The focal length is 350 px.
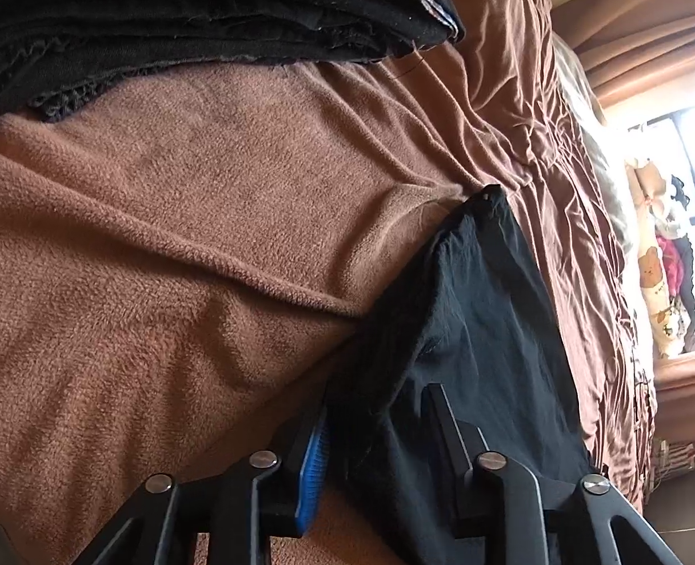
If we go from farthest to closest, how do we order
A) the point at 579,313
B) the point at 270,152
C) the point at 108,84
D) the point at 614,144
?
the point at 614,144, the point at 579,313, the point at 270,152, the point at 108,84

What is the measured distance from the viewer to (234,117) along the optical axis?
5.37 inches

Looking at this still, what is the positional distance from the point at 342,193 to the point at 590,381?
1.566 feet

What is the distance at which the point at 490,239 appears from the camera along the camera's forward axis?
0.808 feet

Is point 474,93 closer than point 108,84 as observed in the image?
No

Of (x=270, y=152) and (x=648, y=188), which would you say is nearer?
(x=270, y=152)

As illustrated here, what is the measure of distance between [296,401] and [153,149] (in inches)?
4.22

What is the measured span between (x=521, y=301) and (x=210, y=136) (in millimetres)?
250

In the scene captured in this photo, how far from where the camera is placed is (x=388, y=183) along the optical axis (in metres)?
0.199

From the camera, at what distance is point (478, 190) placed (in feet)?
0.860

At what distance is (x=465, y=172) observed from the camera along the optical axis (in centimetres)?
25.0

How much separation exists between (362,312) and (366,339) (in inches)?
0.56

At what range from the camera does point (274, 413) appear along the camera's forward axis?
113 mm

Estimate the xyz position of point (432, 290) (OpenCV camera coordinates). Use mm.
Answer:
(39, 3, 159)

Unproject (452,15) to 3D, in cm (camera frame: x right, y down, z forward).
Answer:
(5.8, -16.0, 15.7)

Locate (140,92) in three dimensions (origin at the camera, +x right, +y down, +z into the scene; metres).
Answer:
(-0.084, -0.077, 0.109)

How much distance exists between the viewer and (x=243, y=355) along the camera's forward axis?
0.356 ft

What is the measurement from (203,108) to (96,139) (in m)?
0.050

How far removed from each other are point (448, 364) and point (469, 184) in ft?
0.487

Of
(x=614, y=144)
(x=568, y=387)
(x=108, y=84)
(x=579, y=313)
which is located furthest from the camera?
(x=614, y=144)

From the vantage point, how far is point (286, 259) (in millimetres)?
137

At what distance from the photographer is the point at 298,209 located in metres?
0.151
